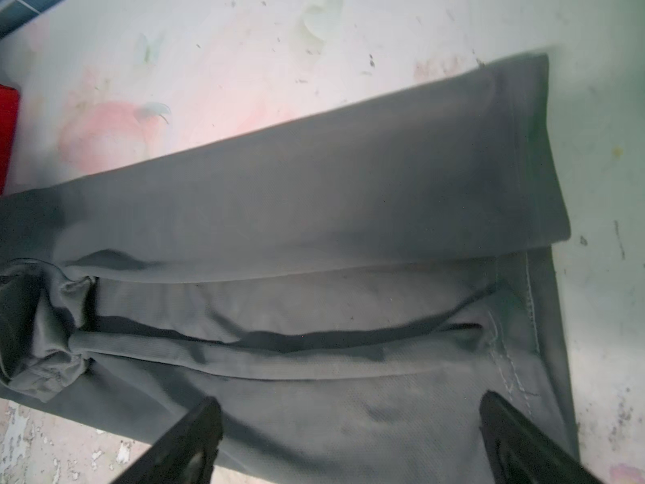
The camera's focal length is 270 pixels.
1. How much distance lies between the spot at column 241, row 174 and the flat cloth at column 330, row 210, point to point?
About 83 mm.
2. Tell me if the flat cloth at column 330, row 210 is beyond 500 mm from the camera. Write 1 for yes and 0 for no.
0
3. Need to know if the spot at column 100, row 361 is further from the camera than the spot at column 521, row 203. Write 1 for yes and 0 for no.
1
4. At what distance from the camera does the spot at column 241, row 174 appear?
About 226 mm.
5. What's the z-distance of the spot at column 592, row 218 from the camera?
About 133 mm.
